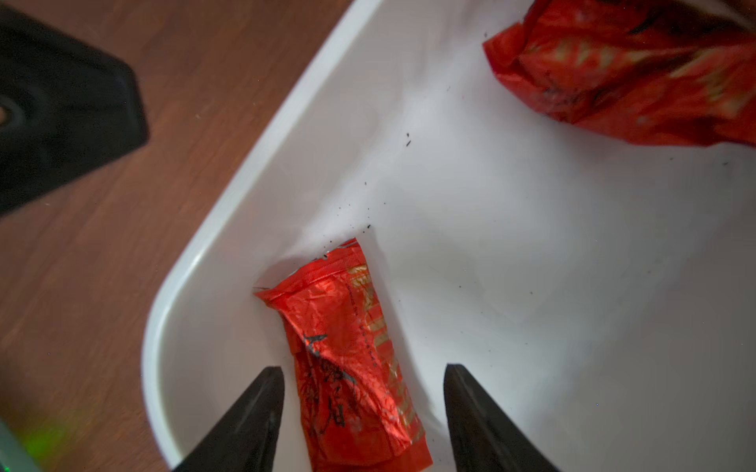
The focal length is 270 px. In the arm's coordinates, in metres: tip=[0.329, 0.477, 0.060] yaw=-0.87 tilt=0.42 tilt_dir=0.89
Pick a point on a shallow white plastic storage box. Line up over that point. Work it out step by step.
Shallow white plastic storage box: at (560, 249)
Where the gripper would land: (373, 351)
Offset right in the picture: about 0.086 m
Offset up in the picture: about 0.043 m
Picture right, in the arm's axes = (cos(yaw), sin(yaw)) = (cos(-0.87), sin(-0.87)) = (0.645, -0.764)
Picture up, in the arm's axes = (-sin(yaw), cos(yaw)) = (0.764, 0.645)
Move = offset right * picture right + offset up * picture up = 0.086 * (0.645, -0.764) + 0.043 * (0.764, 0.645) = (0.088, -0.038) m
New position = tip + move = (0.329, 0.477) + (0.088, -0.038) = (0.417, 0.439) m
Length of the move = sqrt(0.088^2 + (-0.038)^2) = 0.096 m
Lined up before the move (within 0.02 m)? 0.096 >= 0.02, so no
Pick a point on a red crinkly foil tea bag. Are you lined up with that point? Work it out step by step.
Red crinkly foil tea bag: at (360, 421)
Where the gripper would land: (373, 351)
Offset right in the picture: about -0.005 m
Offset up in the picture: about -0.028 m
Picture right, in the arm's axes = (cos(yaw), sin(yaw)) = (cos(-0.87), sin(-0.87)) = (0.645, -0.764)
Picture up, in the arm's axes = (-sin(yaw), cos(yaw)) = (0.764, 0.645)
Move = offset right * picture right + offset up * picture up = -0.005 * (0.645, -0.764) + (-0.028) * (0.764, 0.645) = (-0.025, -0.014) m
New position = tip + move = (0.329, 0.477) + (-0.025, -0.014) = (0.304, 0.463) m
Length of the move = sqrt((-0.025)^2 + (-0.014)^2) = 0.029 m
Lined up (within 0.02 m)? 0.029 >= 0.02, so no
